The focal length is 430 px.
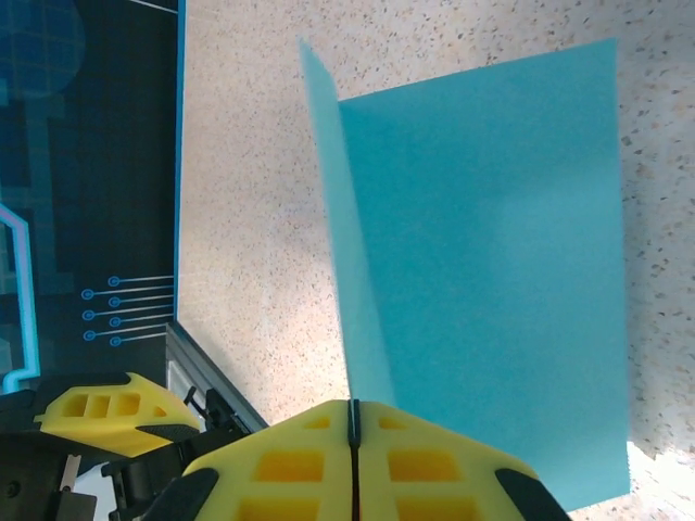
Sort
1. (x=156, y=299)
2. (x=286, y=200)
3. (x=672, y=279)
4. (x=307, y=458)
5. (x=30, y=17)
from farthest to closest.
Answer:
(x=156, y=299)
(x=30, y=17)
(x=286, y=200)
(x=672, y=279)
(x=307, y=458)

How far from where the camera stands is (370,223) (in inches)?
7.59

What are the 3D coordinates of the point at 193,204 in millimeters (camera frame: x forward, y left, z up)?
(633, 232, 90)

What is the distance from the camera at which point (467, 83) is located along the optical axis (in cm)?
19.2

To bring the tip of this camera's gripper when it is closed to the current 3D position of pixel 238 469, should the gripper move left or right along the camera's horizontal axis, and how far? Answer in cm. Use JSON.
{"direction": "left", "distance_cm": 1.8}

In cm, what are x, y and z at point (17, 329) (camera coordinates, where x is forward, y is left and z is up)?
(64.1, 50.5, -9.8)

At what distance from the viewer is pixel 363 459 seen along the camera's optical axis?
6.5cm

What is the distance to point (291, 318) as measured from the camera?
1.443ft

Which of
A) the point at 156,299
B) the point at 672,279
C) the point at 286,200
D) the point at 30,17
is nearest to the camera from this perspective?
the point at 672,279

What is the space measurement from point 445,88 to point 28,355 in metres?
0.751

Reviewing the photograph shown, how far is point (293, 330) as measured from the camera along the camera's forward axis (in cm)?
43.8

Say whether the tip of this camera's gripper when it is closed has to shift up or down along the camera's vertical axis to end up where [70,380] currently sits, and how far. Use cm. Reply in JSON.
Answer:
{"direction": "down", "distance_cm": 1.9}

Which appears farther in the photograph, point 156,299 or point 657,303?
point 156,299

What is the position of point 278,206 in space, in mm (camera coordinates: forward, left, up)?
(443, 73, 61)

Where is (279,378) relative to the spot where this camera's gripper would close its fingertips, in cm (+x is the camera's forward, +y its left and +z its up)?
(37.7, 7.8, -9.1)

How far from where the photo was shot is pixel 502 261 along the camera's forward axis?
19.6cm

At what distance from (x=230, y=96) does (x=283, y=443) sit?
20.40 inches

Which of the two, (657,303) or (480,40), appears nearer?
(657,303)

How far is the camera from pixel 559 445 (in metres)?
0.202

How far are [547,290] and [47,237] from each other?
702 mm

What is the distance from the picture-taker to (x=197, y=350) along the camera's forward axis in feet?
2.227

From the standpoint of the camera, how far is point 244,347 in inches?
20.91

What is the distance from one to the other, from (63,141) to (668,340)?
73.8cm

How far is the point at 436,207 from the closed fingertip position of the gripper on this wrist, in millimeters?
124

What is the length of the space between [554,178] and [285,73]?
31.1cm

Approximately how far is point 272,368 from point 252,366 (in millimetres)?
48
